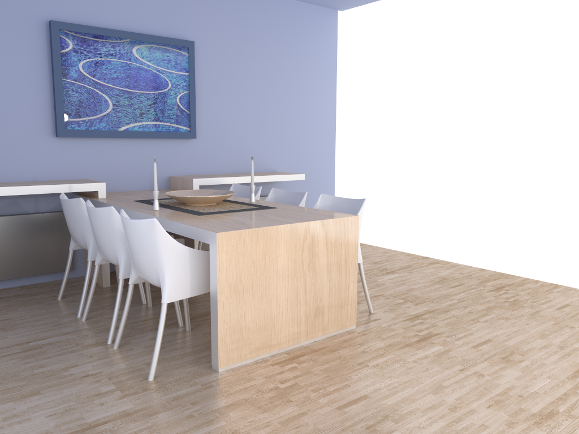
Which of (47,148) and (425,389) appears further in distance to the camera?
(47,148)

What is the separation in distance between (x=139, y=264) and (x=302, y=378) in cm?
101

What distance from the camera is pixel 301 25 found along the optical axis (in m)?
5.55

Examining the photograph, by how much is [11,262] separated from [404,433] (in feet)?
10.8

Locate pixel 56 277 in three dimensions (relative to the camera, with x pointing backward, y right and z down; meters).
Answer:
(-4.23, -1.96, 0.51)

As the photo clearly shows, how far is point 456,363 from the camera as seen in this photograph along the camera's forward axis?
8.74 ft

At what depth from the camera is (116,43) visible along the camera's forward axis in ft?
13.9

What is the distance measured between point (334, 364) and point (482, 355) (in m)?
0.84

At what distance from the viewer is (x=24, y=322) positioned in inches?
127

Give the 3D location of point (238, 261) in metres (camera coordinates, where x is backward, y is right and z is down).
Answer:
(-2.54, -0.26, 0.22)

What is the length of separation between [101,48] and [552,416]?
406 cm

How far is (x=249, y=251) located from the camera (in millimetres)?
2570

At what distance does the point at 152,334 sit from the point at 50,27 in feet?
8.50

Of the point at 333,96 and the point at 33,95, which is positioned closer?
the point at 33,95

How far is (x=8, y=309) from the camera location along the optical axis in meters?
3.47

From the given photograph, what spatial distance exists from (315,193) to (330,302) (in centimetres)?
308

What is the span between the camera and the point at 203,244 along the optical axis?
499 centimetres

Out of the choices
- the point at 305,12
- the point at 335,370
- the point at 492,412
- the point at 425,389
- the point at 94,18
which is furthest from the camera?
the point at 305,12

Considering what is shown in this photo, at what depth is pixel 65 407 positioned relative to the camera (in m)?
2.19

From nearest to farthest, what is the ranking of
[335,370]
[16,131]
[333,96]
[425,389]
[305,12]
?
[425,389]
[335,370]
[16,131]
[305,12]
[333,96]

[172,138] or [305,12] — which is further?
[305,12]

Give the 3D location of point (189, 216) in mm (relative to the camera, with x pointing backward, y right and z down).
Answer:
(-2992, -596, -5)

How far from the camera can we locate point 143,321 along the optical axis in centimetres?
325
